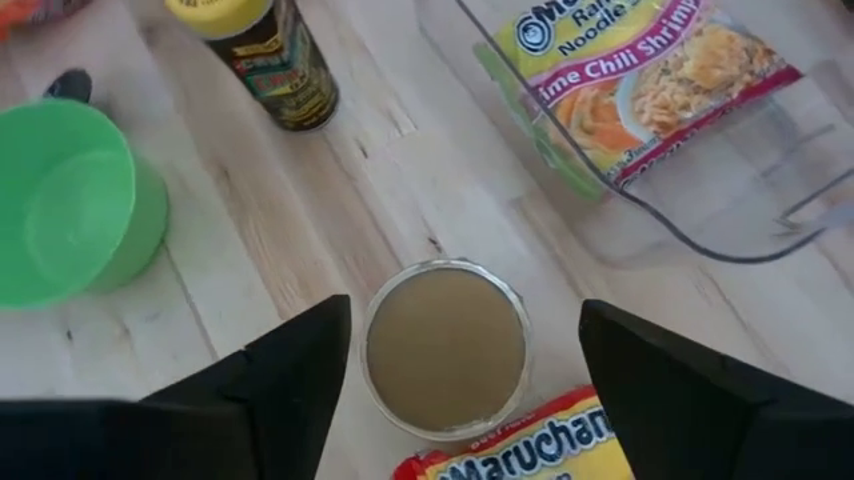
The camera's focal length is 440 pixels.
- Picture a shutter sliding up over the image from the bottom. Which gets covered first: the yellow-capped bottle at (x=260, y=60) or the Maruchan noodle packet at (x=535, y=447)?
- The Maruchan noodle packet
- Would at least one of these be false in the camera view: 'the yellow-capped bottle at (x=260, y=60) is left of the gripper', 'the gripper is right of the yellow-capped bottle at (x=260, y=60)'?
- No
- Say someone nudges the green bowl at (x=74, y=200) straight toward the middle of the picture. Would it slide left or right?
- Right
